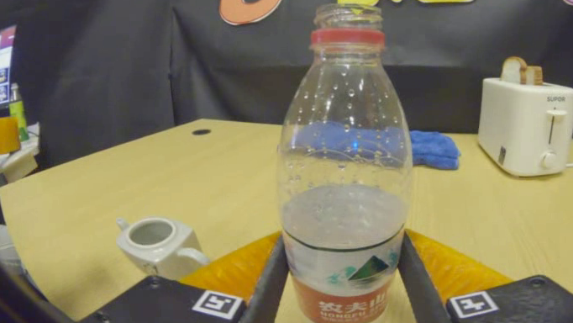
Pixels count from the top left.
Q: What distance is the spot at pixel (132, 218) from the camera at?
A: about 33.3 cm
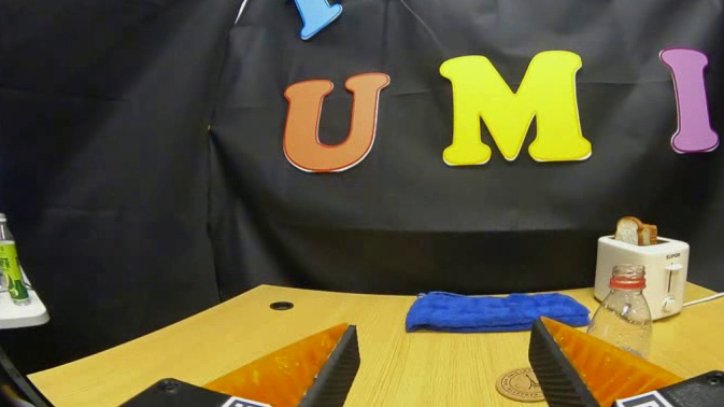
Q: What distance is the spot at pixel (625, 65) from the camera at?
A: about 56.4 cm
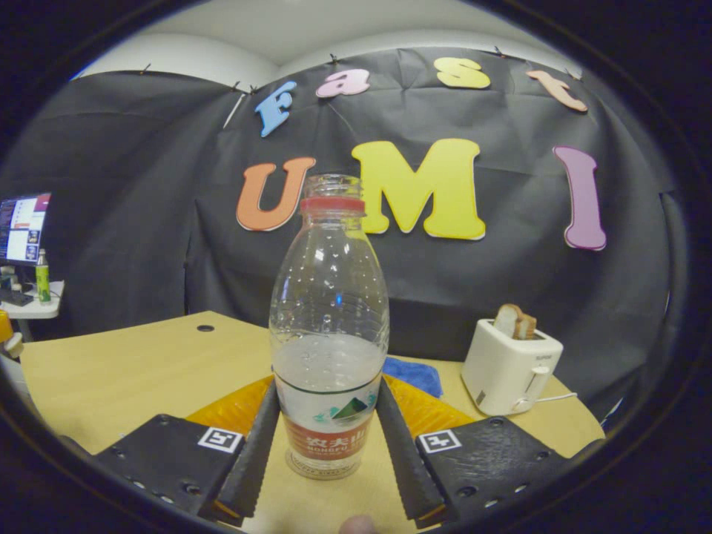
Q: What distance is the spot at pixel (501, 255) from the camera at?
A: about 48.1 cm
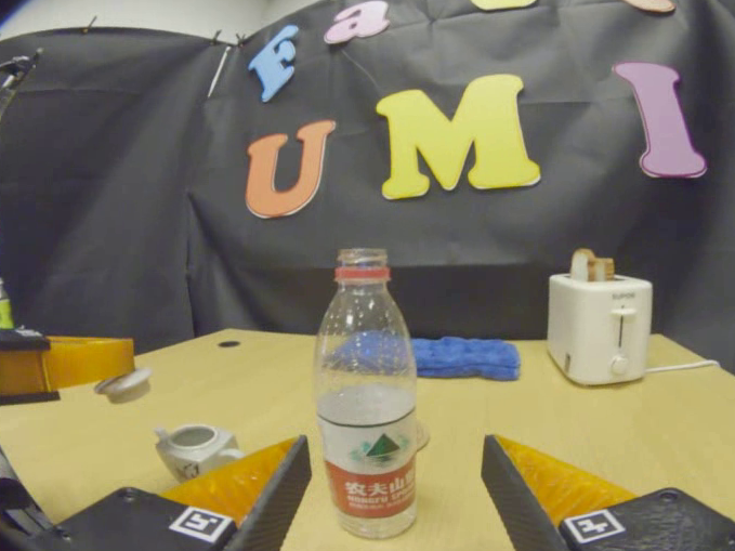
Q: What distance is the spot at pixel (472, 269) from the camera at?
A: about 68.1 cm
